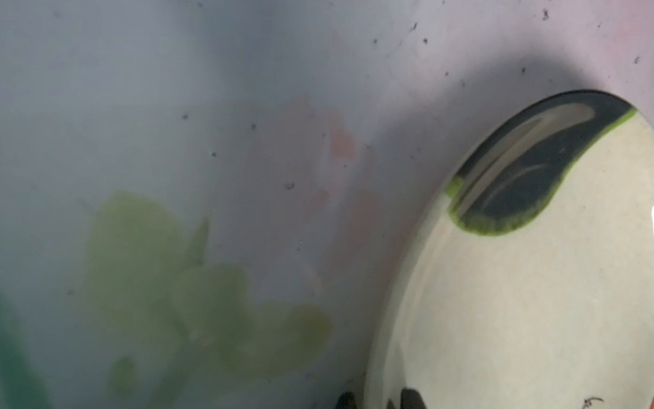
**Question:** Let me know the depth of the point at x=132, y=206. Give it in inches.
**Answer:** 2.8 in

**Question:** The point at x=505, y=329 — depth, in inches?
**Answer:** 4.5 in

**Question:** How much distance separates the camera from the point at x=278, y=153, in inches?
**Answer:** 3.2 in

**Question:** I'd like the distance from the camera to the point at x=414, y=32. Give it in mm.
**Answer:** 90 mm

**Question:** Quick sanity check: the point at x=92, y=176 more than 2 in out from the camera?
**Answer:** yes

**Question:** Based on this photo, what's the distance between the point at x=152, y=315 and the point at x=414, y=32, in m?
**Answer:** 0.085 m

